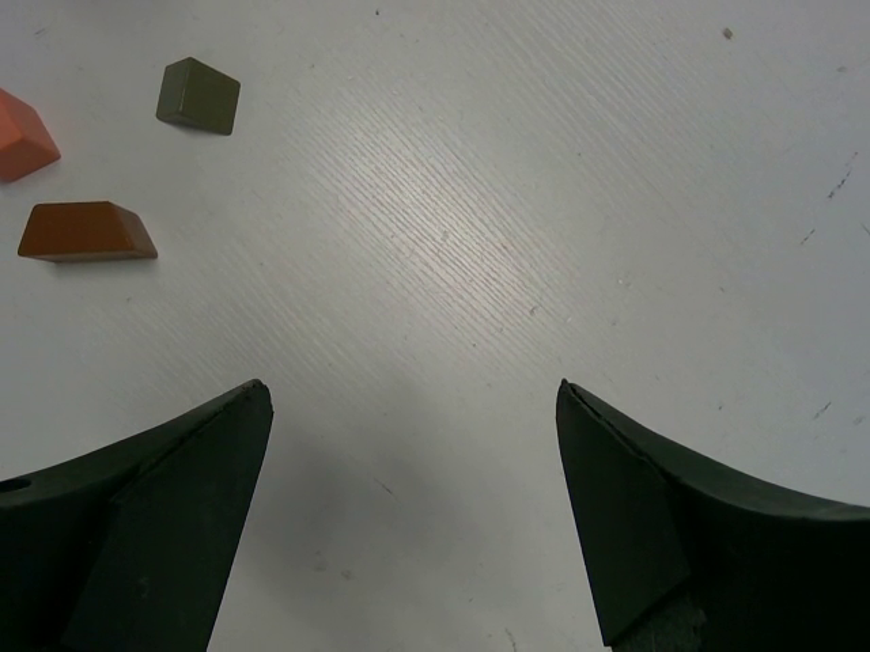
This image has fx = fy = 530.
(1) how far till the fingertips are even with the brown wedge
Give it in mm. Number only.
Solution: 113
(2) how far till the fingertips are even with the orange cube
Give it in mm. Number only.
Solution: 147
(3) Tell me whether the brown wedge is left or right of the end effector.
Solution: left
